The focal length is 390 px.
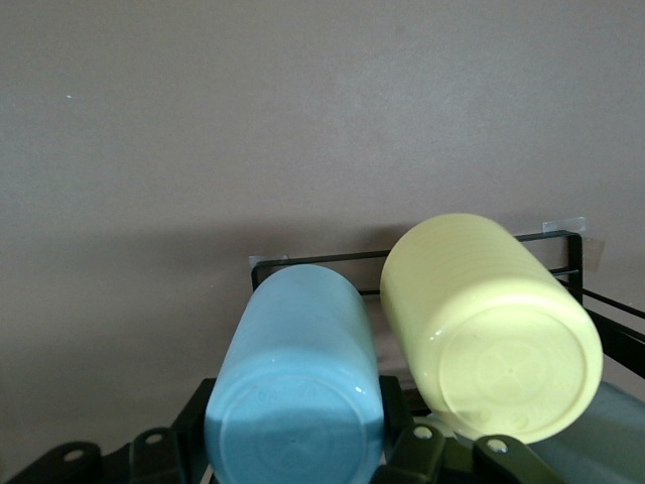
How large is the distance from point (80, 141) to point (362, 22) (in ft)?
0.66

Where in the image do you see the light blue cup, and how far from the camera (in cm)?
(294, 383), 12.5 cm

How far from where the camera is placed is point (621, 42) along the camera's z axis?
0.26 meters

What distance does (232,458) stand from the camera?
0.12m

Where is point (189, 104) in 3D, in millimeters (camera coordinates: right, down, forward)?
(-90, -94, 257)

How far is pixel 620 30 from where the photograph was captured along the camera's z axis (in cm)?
25.5

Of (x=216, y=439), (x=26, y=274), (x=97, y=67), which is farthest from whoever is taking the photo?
(x=26, y=274)

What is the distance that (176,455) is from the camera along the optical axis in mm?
105

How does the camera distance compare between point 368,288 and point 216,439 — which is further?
point 368,288

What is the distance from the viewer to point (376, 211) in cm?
27.3

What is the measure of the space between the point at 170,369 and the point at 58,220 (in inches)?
5.17

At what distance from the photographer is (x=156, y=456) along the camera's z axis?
104 mm

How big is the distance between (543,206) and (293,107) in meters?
0.19

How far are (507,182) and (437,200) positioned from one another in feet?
0.17

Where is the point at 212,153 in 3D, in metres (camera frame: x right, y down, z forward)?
(-0.076, -0.062, 0.263)

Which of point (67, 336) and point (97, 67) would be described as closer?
point (97, 67)

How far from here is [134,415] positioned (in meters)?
0.29

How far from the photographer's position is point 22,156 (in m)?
0.26
